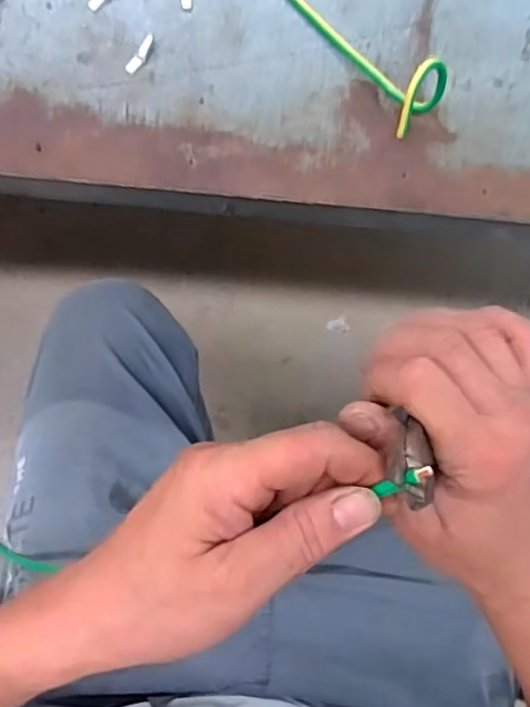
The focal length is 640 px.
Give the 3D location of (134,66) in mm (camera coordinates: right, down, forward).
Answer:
(-91, -196, 479)

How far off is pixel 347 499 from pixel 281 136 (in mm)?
304

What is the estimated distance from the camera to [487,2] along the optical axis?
49.3 cm

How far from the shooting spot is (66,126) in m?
0.469

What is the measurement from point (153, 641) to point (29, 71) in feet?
1.333

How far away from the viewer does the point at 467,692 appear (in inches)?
19.17

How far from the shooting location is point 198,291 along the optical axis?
111.8 cm

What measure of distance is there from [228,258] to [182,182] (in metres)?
0.659

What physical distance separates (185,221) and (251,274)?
0.476 ft

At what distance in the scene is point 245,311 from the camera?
110.1cm

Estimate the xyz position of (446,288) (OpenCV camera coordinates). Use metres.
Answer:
(0.297, -0.098, 1.060)

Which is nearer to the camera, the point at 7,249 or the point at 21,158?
the point at 21,158

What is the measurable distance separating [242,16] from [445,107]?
15.9cm

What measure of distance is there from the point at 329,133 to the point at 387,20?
0.095 metres

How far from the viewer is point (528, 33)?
19.33 inches

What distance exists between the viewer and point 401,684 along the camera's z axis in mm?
468

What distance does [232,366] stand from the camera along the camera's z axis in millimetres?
1083

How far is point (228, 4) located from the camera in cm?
49.0

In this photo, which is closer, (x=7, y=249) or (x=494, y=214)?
(x=494, y=214)

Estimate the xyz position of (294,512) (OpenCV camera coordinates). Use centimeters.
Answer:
(1.2, 6.5, 25.0)
